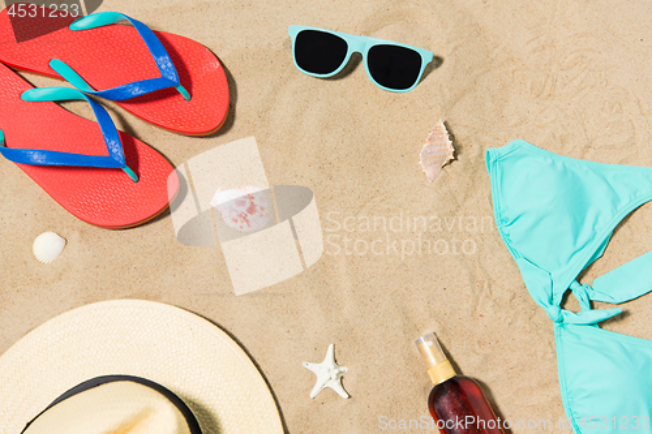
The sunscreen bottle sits 427 millimetres from the camera.
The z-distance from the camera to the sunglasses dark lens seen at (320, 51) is 471 millimetres.
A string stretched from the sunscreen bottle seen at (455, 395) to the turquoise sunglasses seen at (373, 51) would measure 368 millimetres.
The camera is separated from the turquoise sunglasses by 470 millimetres.
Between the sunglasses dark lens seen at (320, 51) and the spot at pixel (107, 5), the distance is 248 millimetres.
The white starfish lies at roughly 448 millimetres from the camera.
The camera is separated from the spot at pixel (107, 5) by 487 millimetres.
